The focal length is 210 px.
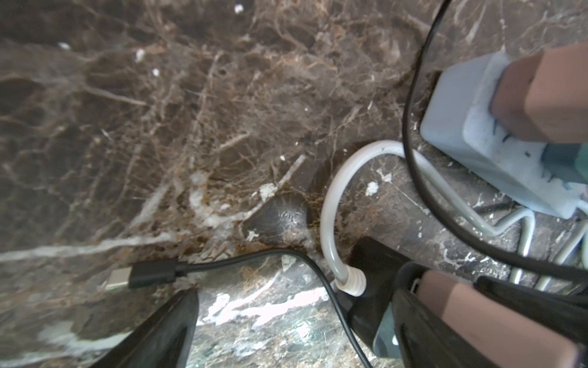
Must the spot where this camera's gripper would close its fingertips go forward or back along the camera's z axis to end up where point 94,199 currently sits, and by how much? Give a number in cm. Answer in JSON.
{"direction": "back", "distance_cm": 1.9}

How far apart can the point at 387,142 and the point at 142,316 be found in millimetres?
145

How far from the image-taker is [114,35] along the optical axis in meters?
0.07

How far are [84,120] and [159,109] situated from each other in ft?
0.07

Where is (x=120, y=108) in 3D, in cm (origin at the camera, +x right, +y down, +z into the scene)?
(-6.1, -2.5, 7.3)

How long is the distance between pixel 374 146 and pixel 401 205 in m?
0.05

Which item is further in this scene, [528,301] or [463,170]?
[463,170]

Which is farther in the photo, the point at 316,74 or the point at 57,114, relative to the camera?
the point at 316,74

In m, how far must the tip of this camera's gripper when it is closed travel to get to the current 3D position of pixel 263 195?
0.05

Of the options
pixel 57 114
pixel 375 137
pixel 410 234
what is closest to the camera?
pixel 57 114

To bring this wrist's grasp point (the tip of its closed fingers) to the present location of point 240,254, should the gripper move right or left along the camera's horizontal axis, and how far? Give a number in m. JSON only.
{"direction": "left", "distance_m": 0.025}

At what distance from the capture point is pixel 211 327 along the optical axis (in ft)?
0.34

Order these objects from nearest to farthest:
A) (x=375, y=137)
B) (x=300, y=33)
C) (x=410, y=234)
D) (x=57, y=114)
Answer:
(x=57, y=114)
(x=300, y=33)
(x=375, y=137)
(x=410, y=234)

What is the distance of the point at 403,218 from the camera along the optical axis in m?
0.14

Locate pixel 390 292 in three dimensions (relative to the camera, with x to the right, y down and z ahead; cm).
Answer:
(4.9, 5.0, 10.1)

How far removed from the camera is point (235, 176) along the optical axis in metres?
0.09

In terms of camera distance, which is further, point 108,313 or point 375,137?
point 375,137

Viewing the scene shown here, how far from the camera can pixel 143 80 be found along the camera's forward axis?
2.92 inches

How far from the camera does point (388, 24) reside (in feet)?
0.34

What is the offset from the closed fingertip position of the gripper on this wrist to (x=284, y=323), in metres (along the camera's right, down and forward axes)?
(-0.004, 0.026, 0.026)

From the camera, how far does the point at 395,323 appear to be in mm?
92

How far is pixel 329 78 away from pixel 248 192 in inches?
2.54

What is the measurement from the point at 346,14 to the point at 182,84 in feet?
0.26

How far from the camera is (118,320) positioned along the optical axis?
8.8 centimetres

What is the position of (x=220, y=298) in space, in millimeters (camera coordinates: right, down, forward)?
(-35, 54, 103)

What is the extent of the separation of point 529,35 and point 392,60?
125mm

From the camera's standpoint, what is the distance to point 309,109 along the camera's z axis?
99 millimetres
